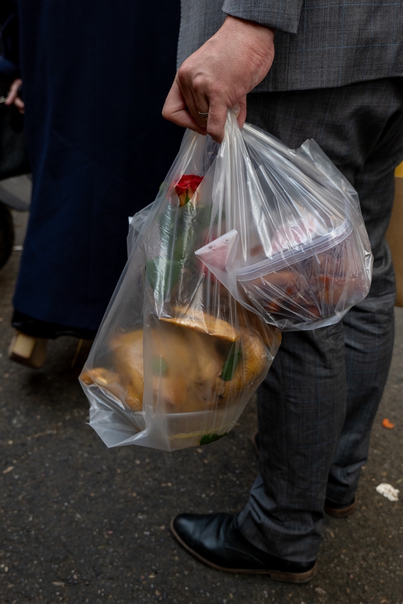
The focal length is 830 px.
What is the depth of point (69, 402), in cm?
193.3
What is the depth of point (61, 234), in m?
1.782
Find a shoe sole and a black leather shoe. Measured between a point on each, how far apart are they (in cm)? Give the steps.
Shoe sole: at (248, 571), depth ≈ 151.3 cm
Black leather shoe: at (233, 548), depth ≈ 150.5 cm
Difference in the image plane ≈ 5.1 cm
Depth difference = 151.3 - 150.5 = 0.8 cm
Straight-line distance = √(difference in the image plane² + depth difference²) = √(5.1² + 0.8²) = 5.2 cm
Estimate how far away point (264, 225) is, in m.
1.238
